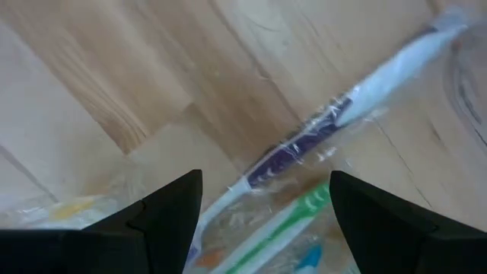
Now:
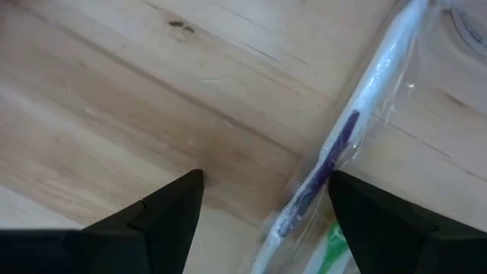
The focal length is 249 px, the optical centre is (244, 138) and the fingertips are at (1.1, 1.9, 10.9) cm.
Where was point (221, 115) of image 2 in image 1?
[254, 62]
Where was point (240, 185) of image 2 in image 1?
[241, 127]
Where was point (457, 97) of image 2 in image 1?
[437, 131]
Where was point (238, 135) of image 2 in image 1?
[259, 84]
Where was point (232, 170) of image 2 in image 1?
[240, 111]
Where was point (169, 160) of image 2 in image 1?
[192, 80]
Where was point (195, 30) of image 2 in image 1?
out of view
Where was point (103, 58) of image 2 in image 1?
out of view
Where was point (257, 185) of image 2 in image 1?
[254, 133]
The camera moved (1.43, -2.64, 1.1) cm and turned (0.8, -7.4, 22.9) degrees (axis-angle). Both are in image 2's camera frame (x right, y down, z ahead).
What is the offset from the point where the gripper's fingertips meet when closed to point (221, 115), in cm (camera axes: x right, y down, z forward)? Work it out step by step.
Same point in image 1: (254, 62)
Lens distortion: small
Without the rotation = (254, 62) rotated by (-0.8, 7.4, -22.9) degrees = (256, 61)
Parallax in y = 61 - 115 = -54 px
Pixels from centre = 61 - 138 = -77 px
Depth = (focal length * move down - pixels from centre * move ahead) / parallax = (249 * (-2.64) - (-77) * 1.1) / (-54) = (-657.36 - (-84.7)) / (-54) = -572.66 / (-54) = 10.6 cm
Right of the camera = (x - centre x) * depth / focal length = (221 - 244) * 10.6 / 249 = -1.0 cm
Down from the camera = (y - centre y) * depth / focal length = (115 - 138) * 10.6 / 249 = -1.0 cm
From the fingertips = (right, down, depth) - fingertips = (-1.0, -1.0, 10.6) - (1.1, 1.9, 10.9) = (-2.1, -2.9, -0.3) cm
Between the fingers? no
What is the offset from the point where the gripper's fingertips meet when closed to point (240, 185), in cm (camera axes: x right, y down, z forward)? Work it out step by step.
Same point in image 1: (241, 127)
Lens distortion: small
Without the rotation = (241, 127) rotated by (-0.8, 7.4, -22.9) degrees = (269, 126)
Parallax in y = 126 - 185 = -59 px
Pixels from centre = 126 - 138 = -12 px
Depth = (focal length * move down - pixels from centre * move ahead) / parallax = (249 * (-2.64) - (-12) * 1.1) / (-59) = (-657.36 - (-13.2)) / (-59) = -644.16 / (-59) = 10.9 cm
Right of the camera = (x - centre x) * depth / focal length = (240 - 244) * 10.9 / 249 = -0.2 cm
Down from the camera = (y - centre y) * depth / focal length = (185 - 138) * 10.9 / 249 = 2.1 cm
From the fingertips = (right, down, depth) - fingertips = (-0.2, 2.1, 10.9) - (1.1, 1.9, 10.9) = (-1.3, 0.2, 0.0) cm
Between the fingers? yes
